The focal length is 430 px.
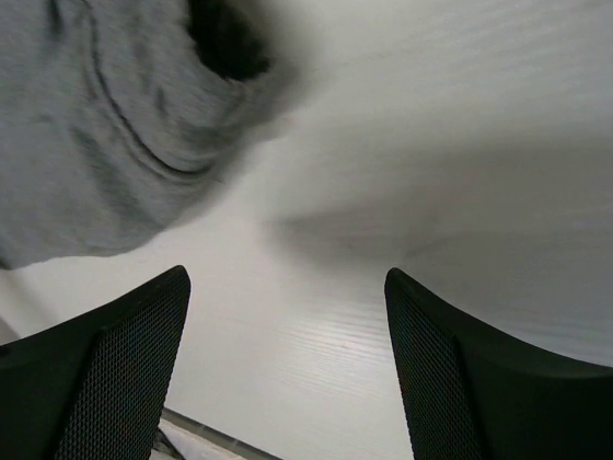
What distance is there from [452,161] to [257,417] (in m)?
0.28

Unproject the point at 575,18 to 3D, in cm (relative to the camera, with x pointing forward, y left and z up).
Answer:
(8.7, -5.5, 4.3)

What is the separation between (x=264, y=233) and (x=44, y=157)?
134mm

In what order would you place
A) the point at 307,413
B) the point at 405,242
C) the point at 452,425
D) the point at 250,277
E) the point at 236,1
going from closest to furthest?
the point at 452,425 → the point at 236,1 → the point at 405,242 → the point at 250,277 → the point at 307,413

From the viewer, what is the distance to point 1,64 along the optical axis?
0.656 feet

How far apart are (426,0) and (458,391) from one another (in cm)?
8.6

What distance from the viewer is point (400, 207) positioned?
0.456ft

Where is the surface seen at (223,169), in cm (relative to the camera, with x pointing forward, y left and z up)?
(17.4, 3.4, 2.5)

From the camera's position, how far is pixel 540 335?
5.52 inches

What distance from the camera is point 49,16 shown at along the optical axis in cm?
16.0

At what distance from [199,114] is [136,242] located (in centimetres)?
12.7

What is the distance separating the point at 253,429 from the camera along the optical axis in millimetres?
355

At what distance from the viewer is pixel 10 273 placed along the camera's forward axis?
48.5 centimetres

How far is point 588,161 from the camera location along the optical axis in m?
0.10

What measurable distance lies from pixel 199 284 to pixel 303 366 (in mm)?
75

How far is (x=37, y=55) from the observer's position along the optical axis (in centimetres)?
17.9

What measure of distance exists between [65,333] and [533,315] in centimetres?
13.2

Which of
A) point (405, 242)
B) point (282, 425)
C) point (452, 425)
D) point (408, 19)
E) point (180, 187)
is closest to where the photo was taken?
point (452, 425)

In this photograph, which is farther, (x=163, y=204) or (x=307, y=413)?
(x=307, y=413)

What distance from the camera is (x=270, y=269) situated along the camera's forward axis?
0.654 ft

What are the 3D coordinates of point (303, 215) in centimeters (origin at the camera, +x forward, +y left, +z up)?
(16.5, 0.1, 0.6)

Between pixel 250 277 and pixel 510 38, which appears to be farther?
pixel 250 277

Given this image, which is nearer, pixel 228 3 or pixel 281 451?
pixel 228 3
